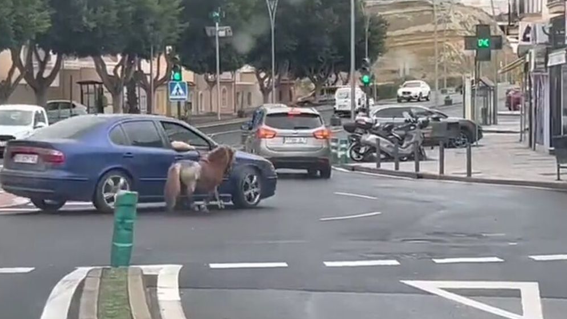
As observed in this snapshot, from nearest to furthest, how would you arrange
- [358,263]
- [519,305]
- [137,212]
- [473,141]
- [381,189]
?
[519,305], [358,263], [137,212], [381,189], [473,141]

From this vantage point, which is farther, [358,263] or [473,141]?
[473,141]

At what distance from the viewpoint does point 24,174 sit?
55.7 feet

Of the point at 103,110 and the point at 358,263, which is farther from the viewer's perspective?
the point at 103,110

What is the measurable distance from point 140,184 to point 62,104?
41.7m

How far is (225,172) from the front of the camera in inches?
694

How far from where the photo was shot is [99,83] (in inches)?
2884

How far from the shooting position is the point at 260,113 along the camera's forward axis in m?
28.0

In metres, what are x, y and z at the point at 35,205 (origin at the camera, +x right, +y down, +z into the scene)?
(-3.71, 0.68, 18.18)

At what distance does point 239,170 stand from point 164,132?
1.28 m

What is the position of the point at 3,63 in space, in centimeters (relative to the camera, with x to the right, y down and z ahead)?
(-1542, -529, 6718)

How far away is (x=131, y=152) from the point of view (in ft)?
57.1

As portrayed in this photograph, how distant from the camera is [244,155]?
18.6 m

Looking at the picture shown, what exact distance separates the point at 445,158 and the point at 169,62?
37.3 m

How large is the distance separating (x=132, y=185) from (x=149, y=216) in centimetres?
60

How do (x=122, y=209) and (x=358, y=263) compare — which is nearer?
(x=122, y=209)

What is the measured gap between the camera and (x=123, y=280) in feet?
32.1

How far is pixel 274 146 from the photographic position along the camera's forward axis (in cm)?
2672

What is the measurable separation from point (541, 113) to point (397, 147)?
27.3 ft

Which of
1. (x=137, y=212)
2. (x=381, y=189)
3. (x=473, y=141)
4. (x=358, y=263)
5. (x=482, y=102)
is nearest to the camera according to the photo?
(x=358, y=263)

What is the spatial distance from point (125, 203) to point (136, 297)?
0.95 meters

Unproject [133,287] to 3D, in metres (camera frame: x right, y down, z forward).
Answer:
(-1.17, 1.00, 9.49)

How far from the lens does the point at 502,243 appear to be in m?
13.7
